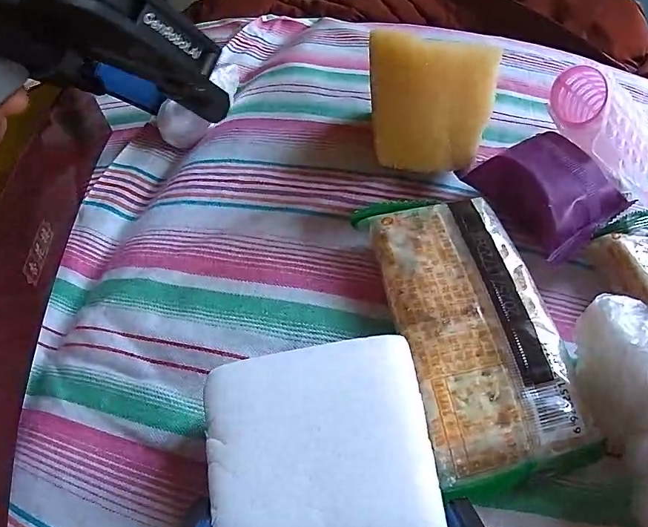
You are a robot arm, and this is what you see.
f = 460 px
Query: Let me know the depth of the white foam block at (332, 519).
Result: It's roughly 89 mm from the lens.
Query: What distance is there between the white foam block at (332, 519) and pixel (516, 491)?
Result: Around 61 mm, point to point.
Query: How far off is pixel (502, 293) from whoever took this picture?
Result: Close to 137 mm.
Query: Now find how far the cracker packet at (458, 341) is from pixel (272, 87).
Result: Around 210 mm, point to point.
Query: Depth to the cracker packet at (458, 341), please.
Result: About 128 mm from the camera.
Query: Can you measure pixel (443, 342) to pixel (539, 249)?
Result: About 74 mm.
